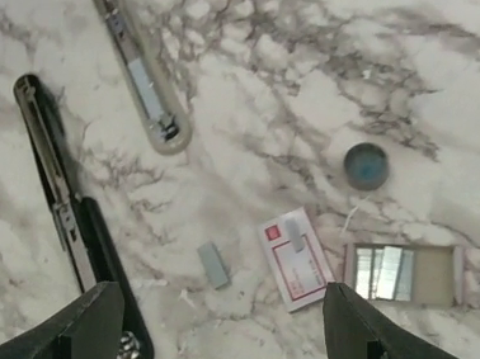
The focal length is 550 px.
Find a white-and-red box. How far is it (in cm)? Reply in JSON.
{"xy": [291, 245], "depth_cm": 39.6}
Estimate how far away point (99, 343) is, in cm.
12.2
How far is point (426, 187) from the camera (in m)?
0.393
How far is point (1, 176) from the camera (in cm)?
50.3
